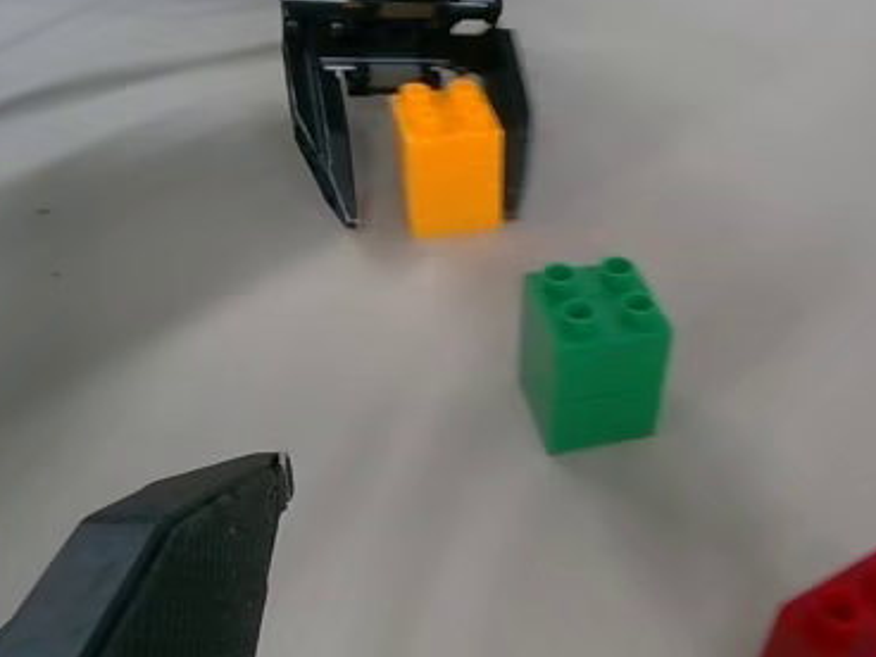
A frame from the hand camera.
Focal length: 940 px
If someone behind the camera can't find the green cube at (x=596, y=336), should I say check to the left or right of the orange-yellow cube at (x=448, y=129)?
right
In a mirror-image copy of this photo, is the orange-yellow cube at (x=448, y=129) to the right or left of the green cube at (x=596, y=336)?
right
